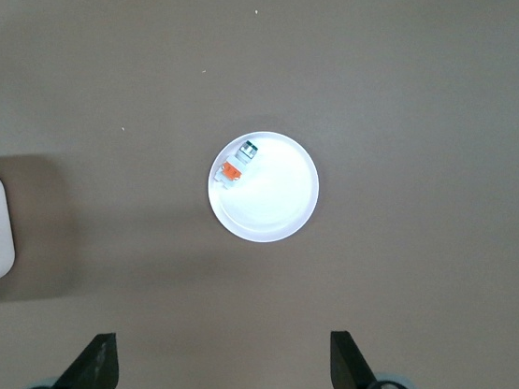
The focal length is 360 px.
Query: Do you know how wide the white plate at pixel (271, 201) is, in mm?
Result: The white plate at pixel (271, 201) has a width of 183 mm.
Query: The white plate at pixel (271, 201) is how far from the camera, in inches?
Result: Looking through the camera, the white plate at pixel (271, 201) is about 24.5 in away.
